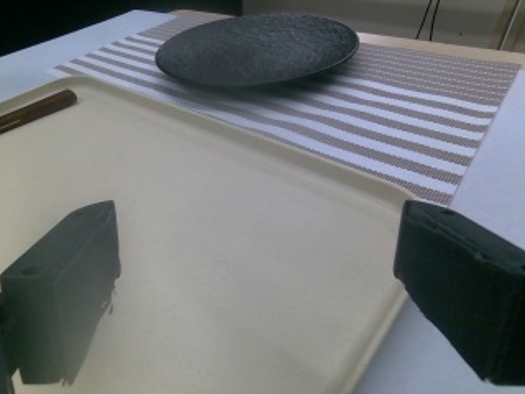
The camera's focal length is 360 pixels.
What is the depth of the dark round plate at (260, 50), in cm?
35.5
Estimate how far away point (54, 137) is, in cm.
30.2
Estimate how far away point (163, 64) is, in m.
0.352
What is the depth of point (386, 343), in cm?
14.6
